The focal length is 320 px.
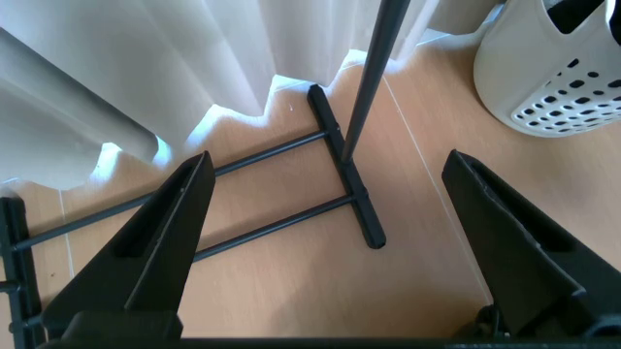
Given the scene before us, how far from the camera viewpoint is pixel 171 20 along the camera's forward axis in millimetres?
459

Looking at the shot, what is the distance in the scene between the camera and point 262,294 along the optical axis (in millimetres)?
689

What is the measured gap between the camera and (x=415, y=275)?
0.690 meters

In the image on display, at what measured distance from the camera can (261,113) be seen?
0.748 meters

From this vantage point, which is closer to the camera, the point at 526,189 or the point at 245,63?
the point at 245,63

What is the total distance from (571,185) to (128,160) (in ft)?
3.459

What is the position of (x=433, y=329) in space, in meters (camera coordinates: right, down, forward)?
(0.263, 0.325, 0.661)

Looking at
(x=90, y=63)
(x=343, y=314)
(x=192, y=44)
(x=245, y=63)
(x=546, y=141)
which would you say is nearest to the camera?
(x=90, y=63)

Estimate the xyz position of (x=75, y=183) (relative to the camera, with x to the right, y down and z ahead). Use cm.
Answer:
(-53.0, 2.1, 71.8)

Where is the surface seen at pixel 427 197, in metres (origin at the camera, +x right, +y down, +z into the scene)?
(0.276, 0.053, 0.734)

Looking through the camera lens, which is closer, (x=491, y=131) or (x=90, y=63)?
(x=90, y=63)

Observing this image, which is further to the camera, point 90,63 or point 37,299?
point 37,299

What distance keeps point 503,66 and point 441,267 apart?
0.450 metres

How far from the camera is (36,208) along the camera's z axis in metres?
0.751

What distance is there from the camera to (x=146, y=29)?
472mm

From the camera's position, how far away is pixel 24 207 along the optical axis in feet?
2.468

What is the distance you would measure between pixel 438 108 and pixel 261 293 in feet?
2.002

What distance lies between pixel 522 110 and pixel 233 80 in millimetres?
606

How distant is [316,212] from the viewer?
0.713 m

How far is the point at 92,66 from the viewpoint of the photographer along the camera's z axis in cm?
43.7

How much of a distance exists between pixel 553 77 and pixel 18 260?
113.3 centimetres

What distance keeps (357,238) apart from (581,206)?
51.8cm

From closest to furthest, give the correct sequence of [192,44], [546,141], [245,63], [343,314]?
[192,44]
[245,63]
[343,314]
[546,141]
